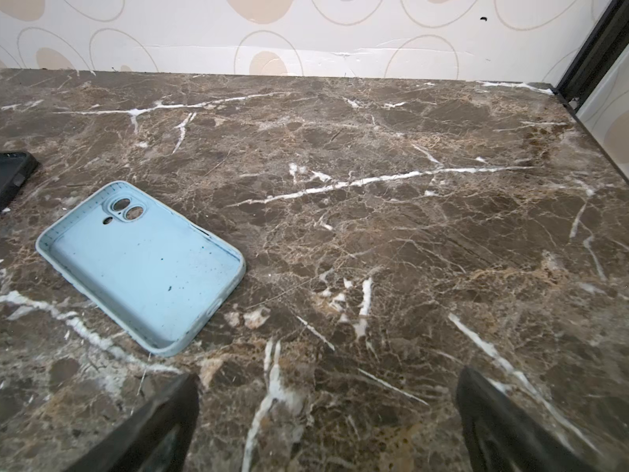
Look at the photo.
* **distant one of the surface at x=346, y=115, the surface at x=61, y=401:** the surface at x=346, y=115
* **farther from lens, the surface at x=288, y=212 or the surface at x=148, y=440:** the surface at x=288, y=212
* **Euclidean the surface at x=148, y=440–the surface at x=127, y=109:** 35.9 cm
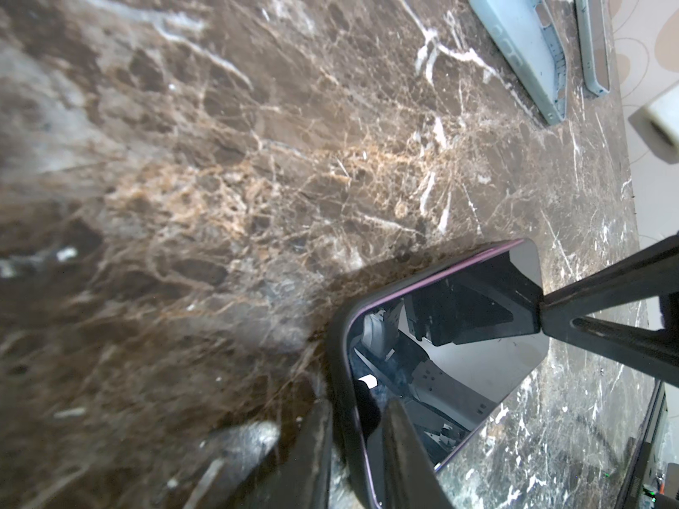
* **distant one of the surface at x=179, y=208, the surface at x=362, y=141:** the surface at x=362, y=141
* **farther from lens, the surface at x=512, y=141 or the surface at x=396, y=295:** the surface at x=512, y=141
* **Euclidean the surface at x=430, y=192–the surface at x=362, y=141:** 4.6 cm
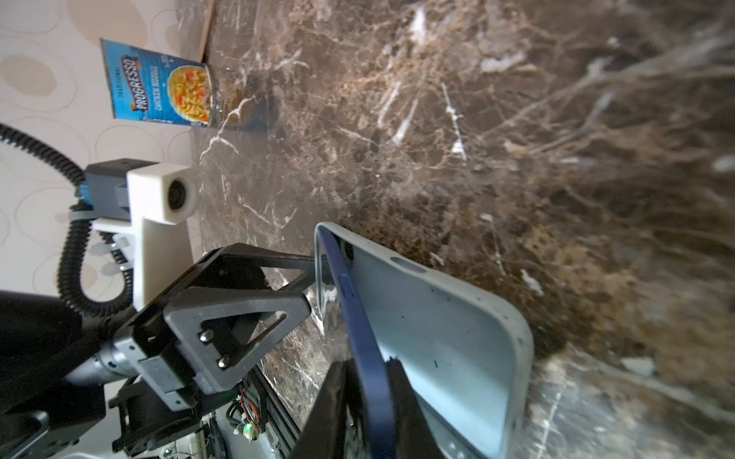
* **distant one of the surface at x=615, y=287, the surface at x=169, y=342:** the surface at x=169, y=342
* **farther from lens, the surface at x=472, y=65 or the surface at x=155, y=136:** the surface at x=155, y=136
* **Euclidean the surface at x=515, y=147–the surface at x=155, y=136:** 70.0 cm
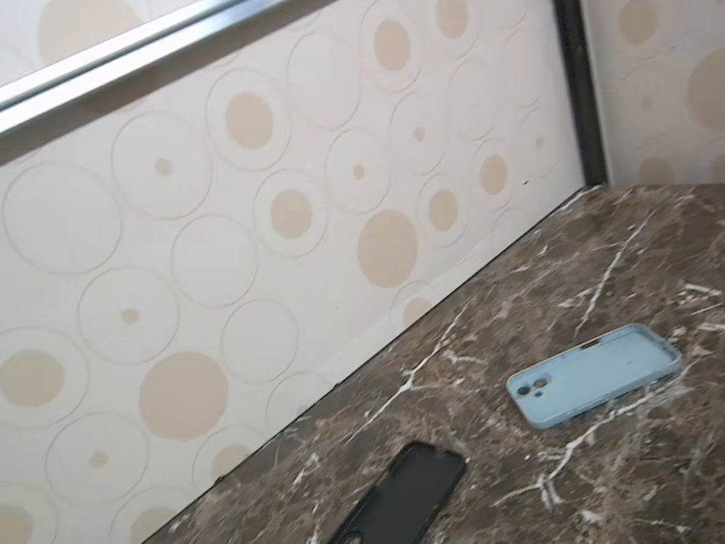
* **distant one of the surface at x=410, y=236, the surface at x=718, y=428:** the surface at x=410, y=236
* **farther from lens, the surface at x=399, y=448 or the surface at x=359, y=45:** the surface at x=359, y=45
* **Euclidean the surface at x=345, y=272–the surface at x=359, y=45:** 27.2 cm
